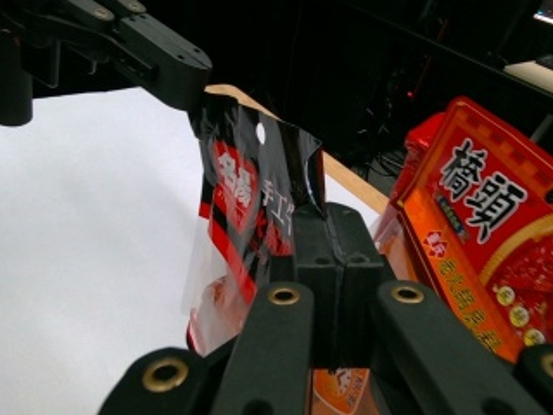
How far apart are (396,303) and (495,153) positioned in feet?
0.544

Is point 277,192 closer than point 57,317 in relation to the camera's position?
Yes

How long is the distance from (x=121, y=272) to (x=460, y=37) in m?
1.709

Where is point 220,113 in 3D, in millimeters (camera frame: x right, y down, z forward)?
(-23, -39, 158)

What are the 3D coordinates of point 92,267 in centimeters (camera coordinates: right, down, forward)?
(-16.9, 5.5, 35.1)

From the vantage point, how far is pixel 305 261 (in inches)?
3.21

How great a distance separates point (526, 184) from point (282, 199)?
127 mm

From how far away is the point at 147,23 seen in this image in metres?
0.159

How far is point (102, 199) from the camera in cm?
42.0

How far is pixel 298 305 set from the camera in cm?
6.8

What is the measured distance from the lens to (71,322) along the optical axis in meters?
0.306

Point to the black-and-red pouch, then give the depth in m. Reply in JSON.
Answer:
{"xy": [249, 227], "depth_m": 0.153}

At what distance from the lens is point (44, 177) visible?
1.405 ft

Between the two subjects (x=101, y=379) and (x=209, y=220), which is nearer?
(x=209, y=220)

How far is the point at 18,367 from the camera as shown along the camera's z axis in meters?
0.274

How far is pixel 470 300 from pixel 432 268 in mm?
33

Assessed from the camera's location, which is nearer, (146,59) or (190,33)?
(146,59)

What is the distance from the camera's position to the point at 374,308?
7.1 centimetres
